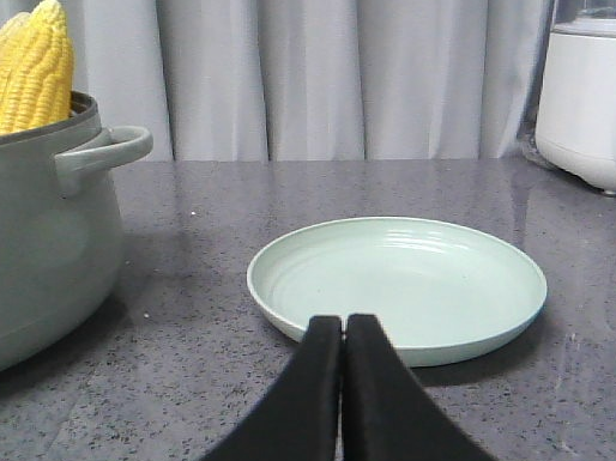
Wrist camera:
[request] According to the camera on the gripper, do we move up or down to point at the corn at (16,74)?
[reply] Up.
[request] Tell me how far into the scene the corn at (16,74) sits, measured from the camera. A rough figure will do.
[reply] Approx. 0.37 m.
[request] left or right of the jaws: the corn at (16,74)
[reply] Left.
